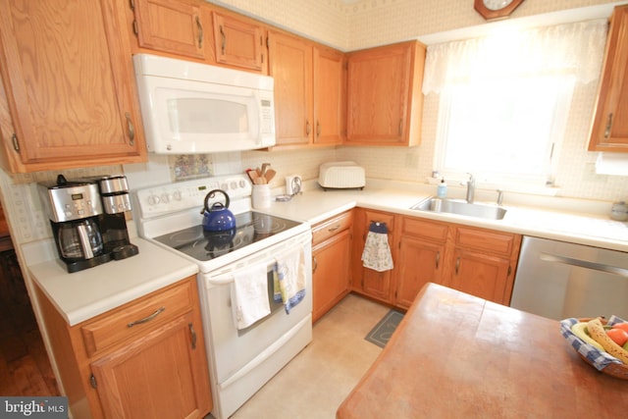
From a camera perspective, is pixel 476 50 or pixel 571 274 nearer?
pixel 571 274

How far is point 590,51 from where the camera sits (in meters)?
1.85

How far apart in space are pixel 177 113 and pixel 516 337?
1.63m

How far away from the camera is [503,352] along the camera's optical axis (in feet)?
2.78

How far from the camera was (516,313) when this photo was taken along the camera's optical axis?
103 cm

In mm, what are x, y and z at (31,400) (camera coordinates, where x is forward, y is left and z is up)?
(1410, 1342, -910)

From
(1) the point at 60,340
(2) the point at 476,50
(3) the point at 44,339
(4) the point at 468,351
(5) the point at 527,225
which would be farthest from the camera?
(2) the point at 476,50

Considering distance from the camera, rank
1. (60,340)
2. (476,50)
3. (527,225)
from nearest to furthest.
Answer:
(60,340), (527,225), (476,50)

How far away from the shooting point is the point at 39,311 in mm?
1396

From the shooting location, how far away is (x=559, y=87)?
2.07 metres

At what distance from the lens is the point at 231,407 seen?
5.08ft

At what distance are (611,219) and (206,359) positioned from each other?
2.58 m

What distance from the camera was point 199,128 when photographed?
1533 millimetres

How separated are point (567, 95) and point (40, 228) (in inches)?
126

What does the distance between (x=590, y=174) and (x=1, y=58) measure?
10.3ft

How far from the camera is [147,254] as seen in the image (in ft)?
4.65

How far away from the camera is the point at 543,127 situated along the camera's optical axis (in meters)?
2.18

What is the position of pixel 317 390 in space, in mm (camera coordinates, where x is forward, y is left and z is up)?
(1742, -20, -1061)

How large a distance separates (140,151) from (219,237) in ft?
1.89

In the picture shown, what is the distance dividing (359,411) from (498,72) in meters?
2.50

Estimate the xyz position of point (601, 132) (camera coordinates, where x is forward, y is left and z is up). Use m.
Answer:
(1.73, -1.68, 0.45)

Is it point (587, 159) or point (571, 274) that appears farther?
point (587, 159)

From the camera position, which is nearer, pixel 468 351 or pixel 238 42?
pixel 468 351
